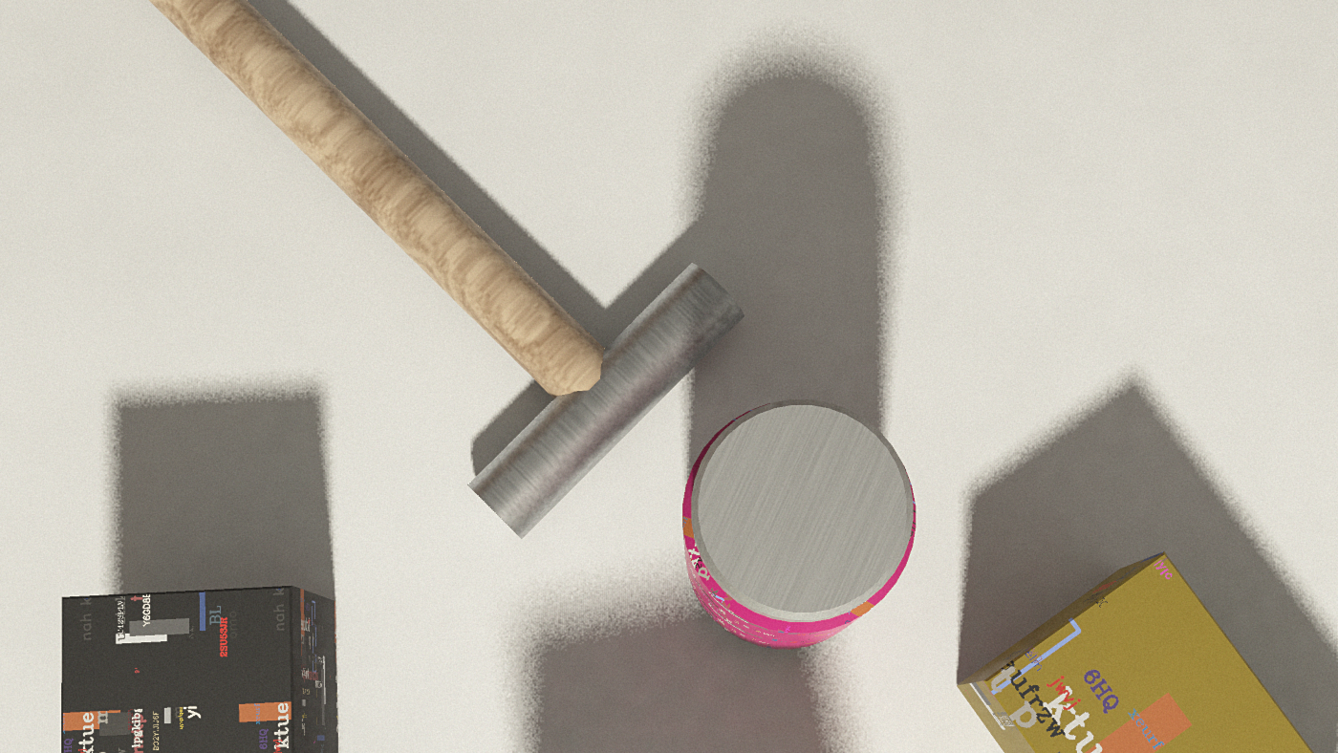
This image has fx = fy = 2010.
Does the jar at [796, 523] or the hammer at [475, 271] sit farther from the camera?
The hammer

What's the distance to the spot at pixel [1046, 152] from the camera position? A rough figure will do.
Approx. 0.73 metres

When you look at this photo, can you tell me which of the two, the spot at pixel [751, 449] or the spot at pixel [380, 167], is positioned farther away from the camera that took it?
The spot at pixel [380, 167]

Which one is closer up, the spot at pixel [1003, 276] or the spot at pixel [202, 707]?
The spot at pixel [202, 707]

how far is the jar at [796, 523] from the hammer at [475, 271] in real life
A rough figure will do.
Approx. 0.19 metres

